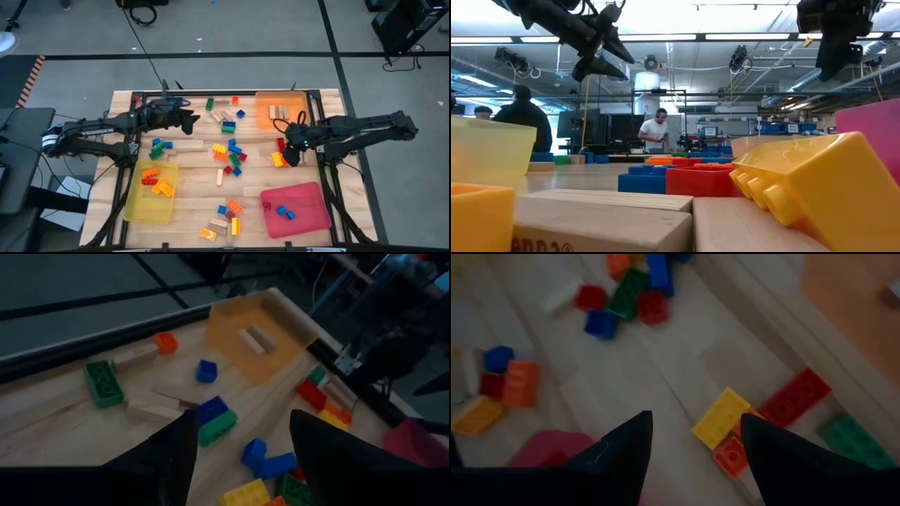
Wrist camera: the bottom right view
### gripper aperture needed for the yellow brick located at (720,417) (m)?
0.03 m

### What's the 3D distance the yellow brick located at (720,417) to the red brick located at (794,397) (m)?
My estimate is 0.08 m.

### What's the camera depth reading for the red brick located at (794,397) (m)?
Estimated at 0.23 m.

### length the yellow brick located at (720,417) please
[m]
Estimated 0.06 m.

